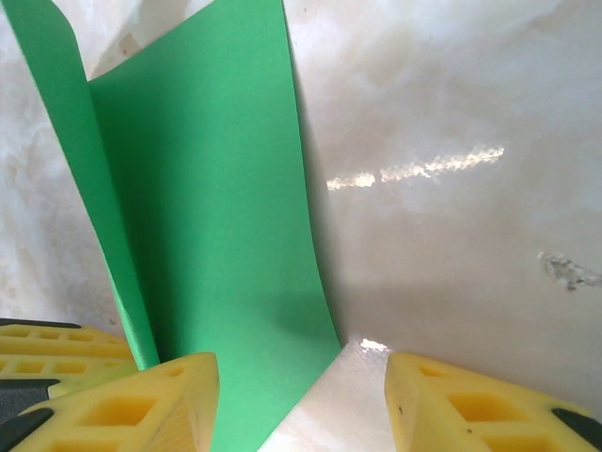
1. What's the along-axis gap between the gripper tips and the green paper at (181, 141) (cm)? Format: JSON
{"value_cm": 5.3}
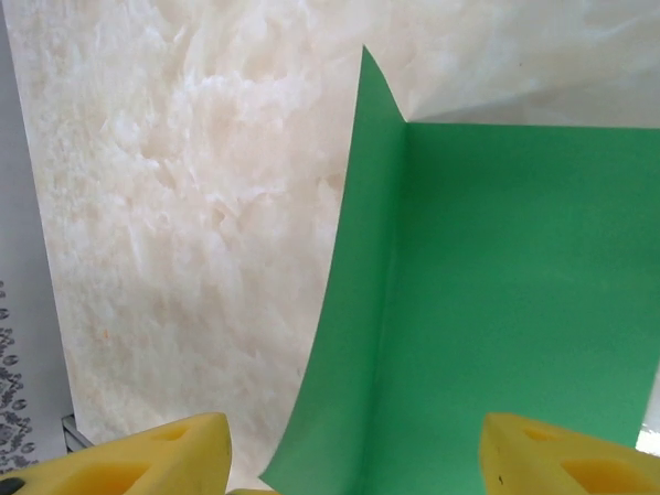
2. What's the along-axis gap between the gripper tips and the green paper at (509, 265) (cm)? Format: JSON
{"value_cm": 6.5}
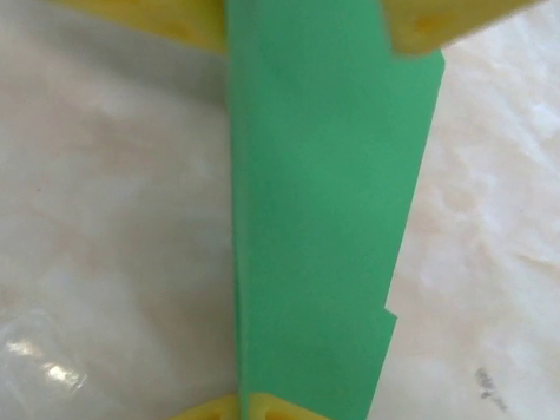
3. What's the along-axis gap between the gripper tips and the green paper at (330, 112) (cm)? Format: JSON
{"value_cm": 7.7}
